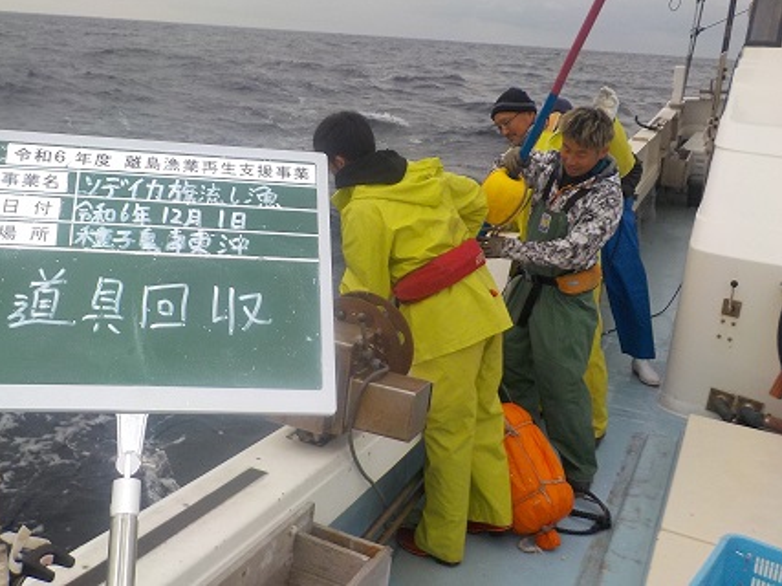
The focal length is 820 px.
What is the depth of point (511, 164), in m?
3.148
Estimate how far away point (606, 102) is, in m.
3.848
